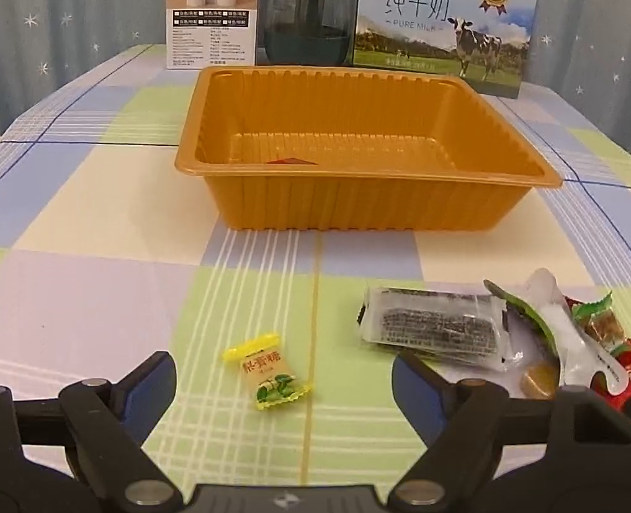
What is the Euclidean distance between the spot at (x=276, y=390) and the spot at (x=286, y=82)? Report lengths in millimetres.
approx. 314 mm

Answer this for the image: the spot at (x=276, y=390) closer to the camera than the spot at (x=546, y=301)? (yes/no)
yes

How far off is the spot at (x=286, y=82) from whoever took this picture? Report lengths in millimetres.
approx. 425 mm

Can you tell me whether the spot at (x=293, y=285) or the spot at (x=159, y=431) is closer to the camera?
the spot at (x=159, y=431)

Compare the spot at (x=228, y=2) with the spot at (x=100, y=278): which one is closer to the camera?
the spot at (x=100, y=278)

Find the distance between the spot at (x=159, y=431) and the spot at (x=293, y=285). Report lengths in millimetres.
approx. 125 mm

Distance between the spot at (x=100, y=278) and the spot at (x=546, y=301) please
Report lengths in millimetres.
approx. 278 mm

